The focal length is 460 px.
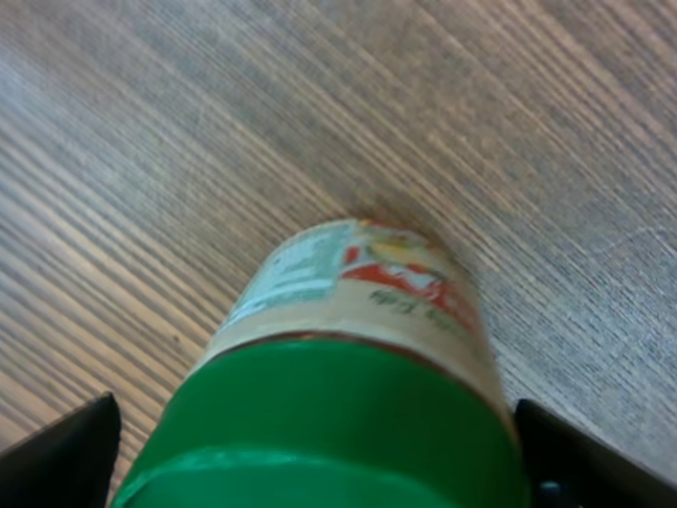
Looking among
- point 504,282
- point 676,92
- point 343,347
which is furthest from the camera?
point 504,282

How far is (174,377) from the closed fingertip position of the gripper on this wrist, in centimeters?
8.4

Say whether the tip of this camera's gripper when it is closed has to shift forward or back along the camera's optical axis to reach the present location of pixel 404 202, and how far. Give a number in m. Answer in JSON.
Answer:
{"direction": "forward", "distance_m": 0.029}

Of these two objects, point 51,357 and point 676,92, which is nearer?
point 676,92

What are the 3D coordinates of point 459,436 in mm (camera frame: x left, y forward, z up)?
(-17, 64, -25)

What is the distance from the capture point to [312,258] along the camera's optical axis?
0.331 ft

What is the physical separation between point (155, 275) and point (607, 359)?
0.138 meters

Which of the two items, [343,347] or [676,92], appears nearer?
[343,347]

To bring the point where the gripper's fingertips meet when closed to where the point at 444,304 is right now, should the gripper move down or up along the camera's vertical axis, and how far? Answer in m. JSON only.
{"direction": "up", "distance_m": 0.025}

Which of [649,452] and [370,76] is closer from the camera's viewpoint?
[370,76]

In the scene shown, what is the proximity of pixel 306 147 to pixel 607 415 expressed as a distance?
0.393 ft

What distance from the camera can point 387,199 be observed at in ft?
0.407

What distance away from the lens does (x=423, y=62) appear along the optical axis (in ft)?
0.361

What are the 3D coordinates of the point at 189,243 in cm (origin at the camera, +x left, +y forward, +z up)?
(4.6, 13.8, 0.3)

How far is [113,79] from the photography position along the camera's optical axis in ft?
0.397

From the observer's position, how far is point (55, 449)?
68 millimetres

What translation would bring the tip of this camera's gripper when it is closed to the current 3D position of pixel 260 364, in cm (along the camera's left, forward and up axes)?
(0.7, -2.6, 1.8)

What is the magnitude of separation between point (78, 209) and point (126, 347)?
0.051 meters

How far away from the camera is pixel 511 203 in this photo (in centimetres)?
12.0

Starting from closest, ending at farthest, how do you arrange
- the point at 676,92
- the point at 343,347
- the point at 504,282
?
the point at 343,347 → the point at 676,92 → the point at 504,282

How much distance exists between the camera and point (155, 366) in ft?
0.521

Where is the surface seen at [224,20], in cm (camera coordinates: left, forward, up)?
(2.8, 11.2, 5.8)

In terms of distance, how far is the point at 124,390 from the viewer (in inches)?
6.52

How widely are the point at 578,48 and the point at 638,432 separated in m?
0.113

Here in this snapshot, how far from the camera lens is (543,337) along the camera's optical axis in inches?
5.28

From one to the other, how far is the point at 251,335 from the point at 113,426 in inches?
1.52

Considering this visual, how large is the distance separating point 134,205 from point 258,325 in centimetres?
7.8
